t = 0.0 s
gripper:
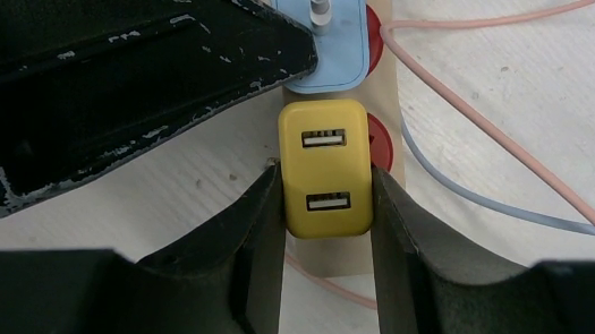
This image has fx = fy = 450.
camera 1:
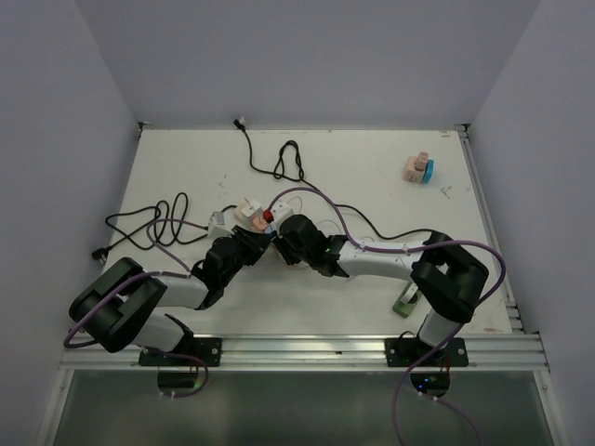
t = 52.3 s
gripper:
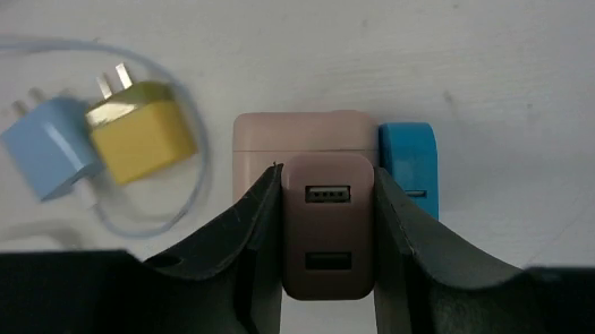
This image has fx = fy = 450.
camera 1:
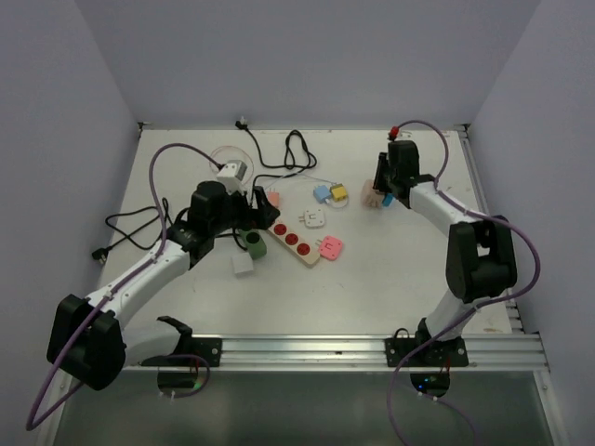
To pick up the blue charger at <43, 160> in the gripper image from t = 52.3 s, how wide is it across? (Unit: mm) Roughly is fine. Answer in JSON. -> {"value_mm": 41}
